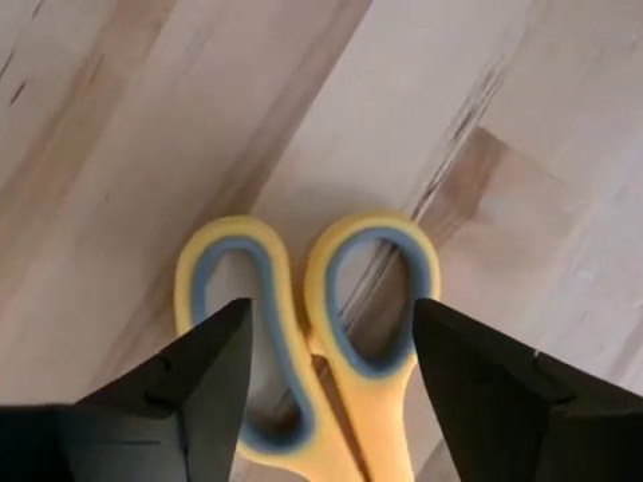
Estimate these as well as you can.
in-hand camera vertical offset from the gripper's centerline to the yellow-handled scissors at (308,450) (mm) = down 45
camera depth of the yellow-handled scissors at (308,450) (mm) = 126
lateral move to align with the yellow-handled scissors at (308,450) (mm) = left 7
